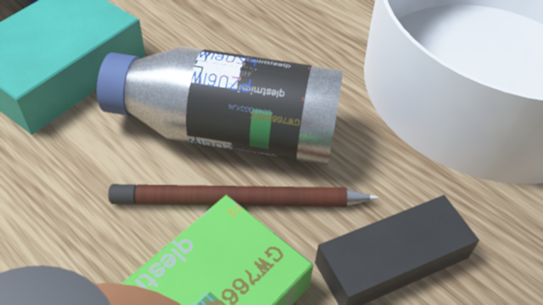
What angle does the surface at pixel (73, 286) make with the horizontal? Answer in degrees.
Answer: 0°.
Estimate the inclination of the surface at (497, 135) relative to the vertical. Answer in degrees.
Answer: 1°.
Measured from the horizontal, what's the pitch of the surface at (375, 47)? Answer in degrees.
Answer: 89°.
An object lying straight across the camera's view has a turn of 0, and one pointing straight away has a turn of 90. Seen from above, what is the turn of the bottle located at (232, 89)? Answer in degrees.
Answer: 10°.
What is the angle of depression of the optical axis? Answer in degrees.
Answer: 51°.
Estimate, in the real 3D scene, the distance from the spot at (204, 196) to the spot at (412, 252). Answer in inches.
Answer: 4 in.
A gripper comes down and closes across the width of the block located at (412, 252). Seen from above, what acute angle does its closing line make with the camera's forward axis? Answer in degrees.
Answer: 25°.
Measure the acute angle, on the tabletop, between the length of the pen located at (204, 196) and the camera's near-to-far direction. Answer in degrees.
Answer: 87°.
